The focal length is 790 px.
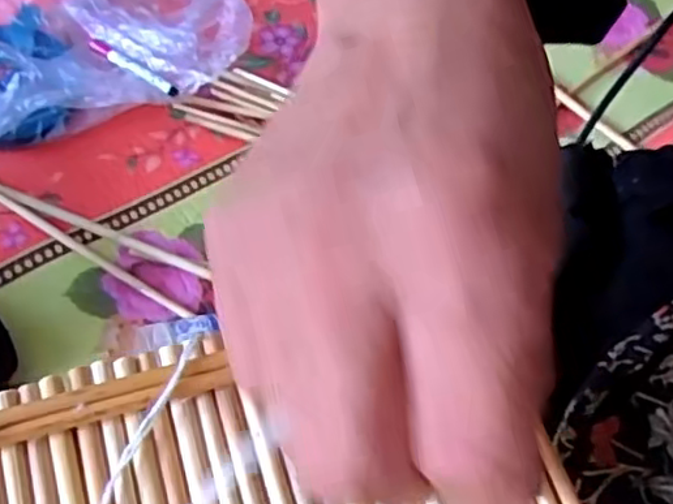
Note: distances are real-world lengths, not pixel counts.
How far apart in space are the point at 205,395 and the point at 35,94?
23.51 inches

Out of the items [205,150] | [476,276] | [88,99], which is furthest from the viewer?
[205,150]

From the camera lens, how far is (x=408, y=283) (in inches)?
5.67

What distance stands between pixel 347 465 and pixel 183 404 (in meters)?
0.068

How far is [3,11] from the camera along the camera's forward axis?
776mm

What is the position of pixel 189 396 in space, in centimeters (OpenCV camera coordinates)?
(-3.8, 3.8, 20.5)

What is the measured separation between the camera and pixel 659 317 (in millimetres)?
263

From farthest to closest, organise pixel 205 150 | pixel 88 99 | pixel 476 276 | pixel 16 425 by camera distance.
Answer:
pixel 205 150
pixel 88 99
pixel 16 425
pixel 476 276

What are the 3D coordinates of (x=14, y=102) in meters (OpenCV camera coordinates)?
(-0.300, -0.140, 0.713)

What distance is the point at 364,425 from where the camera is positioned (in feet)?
0.492

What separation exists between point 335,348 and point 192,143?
0.702 meters

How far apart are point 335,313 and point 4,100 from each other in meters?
0.660

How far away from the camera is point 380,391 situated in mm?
149

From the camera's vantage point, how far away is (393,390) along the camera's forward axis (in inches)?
5.89

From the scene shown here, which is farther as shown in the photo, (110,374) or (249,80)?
(249,80)

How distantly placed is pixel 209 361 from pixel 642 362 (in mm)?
137

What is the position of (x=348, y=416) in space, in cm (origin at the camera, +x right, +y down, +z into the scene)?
(0.2, 3.1, 15.0)

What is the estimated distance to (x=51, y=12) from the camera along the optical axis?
2.600 ft

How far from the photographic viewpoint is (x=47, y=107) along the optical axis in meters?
0.741

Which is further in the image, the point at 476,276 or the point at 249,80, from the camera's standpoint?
the point at 249,80

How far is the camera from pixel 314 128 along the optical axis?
0.163 meters

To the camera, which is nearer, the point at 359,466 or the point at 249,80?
the point at 359,466

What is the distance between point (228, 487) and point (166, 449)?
19 millimetres
